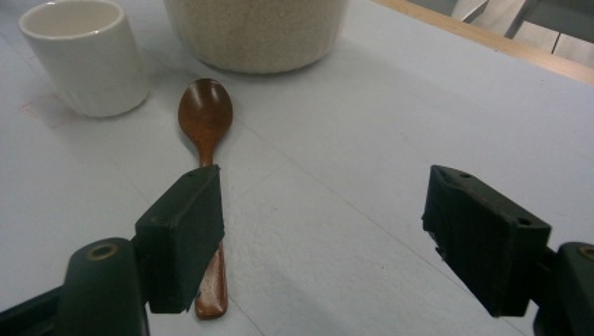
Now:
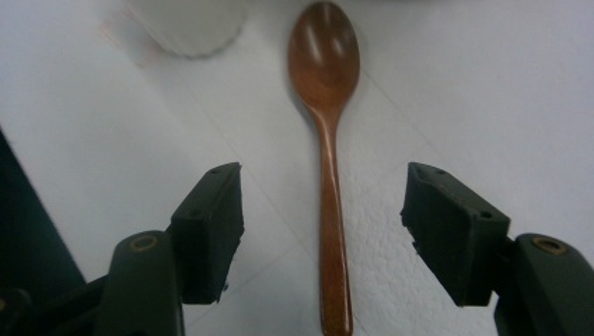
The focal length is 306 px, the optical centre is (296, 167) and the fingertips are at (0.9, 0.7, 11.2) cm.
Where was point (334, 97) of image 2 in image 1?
[213, 134]
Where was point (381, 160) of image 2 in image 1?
[253, 173]
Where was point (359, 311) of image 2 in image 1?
[236, 293]
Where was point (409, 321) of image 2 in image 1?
[285, 295]
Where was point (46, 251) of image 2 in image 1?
out of view
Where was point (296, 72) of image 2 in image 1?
[184, 121]
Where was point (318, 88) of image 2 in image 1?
[202, 131]
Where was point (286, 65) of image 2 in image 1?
[177, 118]
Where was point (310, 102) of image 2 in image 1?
[195, 141]
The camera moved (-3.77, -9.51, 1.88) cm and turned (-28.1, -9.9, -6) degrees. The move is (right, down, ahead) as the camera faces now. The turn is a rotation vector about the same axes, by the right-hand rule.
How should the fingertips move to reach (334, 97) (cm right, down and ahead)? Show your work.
Match in image 1: (213, 134)
Lens distortion: small
With the camera's turn undone = (213, 134) rotated by (28.1, 9.9, 6) degrees = (271, -45)
Parallax in y = -45 - 97 = -142 px
Pixels from centre = -45 - 167 = -212 px
Depth = (focal length · move down - pixels from centre · move ahead) / parallax = (306 · (-9.51) - (-212) · 1.88) / (-142) = (-2910.06 - (-398.56)) / (-142) = -2511.5 / (-142) = 17.7 cm
Right of the camera = (x - centre x) · depth / focal length = (334 - 296) · 17.7 / 306 = 2.2 cm
Down from the camera = (y - centre y) · depth / focal length = (97 - 167) · 17.7 / 306 = -4.0 cm
Offset = (right, down, depth) - fingertips = (2.2, -4.0, 17.7) - (0.9, 0.7, 11.2) = (1.3, -4.7, 6.5) cm
Would closing now pinch that exact spot? no
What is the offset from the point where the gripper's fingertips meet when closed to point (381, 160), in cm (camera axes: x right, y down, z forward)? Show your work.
Match in image 1: (253, 173)
Lens distortion: small
With the camera's turn undone = (253, 173) rotated by (28.1, 9.9, 6) degrees = (313, 10)
Parallax in y = 10 - 160 = -150 px
Pixels from centre = 10 - 167 = -157 px
Depth = (focal length · move down - pixels from centre · move ahead) / parallax = (306 · (-9.51) - (-157) · 1.88) / (-150) = (-2910.06 - (-295.16)) / (-150) = -2614.9 / (-150) = 17.4 cm
Right of the camera = (x - centre x) · depth / focal length = (381 - 296) · 17.4 / 306 = 4.8 cm
Down from the camera = (y - centre y) · depth / focal length = (160 - 167) · 17.4 / 306 = -0.4 cm
Offset = (right, down, depth) - fingertips = (4.8, -0.4, 17.4) - (0.9, 0.7, 11.2) = (3.9, -1.1, 6.2) cm
Would closing now pinch that exact spot? no
